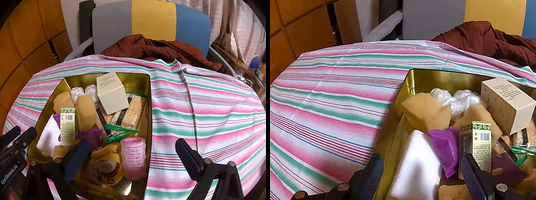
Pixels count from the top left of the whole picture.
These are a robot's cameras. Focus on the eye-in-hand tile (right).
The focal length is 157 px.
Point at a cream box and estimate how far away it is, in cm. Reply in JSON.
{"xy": [507, 105], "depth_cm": 21.0}
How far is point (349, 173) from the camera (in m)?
0.221
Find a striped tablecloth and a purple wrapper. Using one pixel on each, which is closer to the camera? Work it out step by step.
Striped tablecloth: pixel (323, 101), depth ~ 33.0 cm
Purple wrapper: pixel (447, 146), depth ~ 19.0 cm
Compare the depths: 19.0 < 33.0
Answer: purple wrapper
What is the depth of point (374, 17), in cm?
115.1
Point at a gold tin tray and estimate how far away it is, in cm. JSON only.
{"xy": [425, 75], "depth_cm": 30.9}
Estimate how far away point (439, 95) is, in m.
0.273
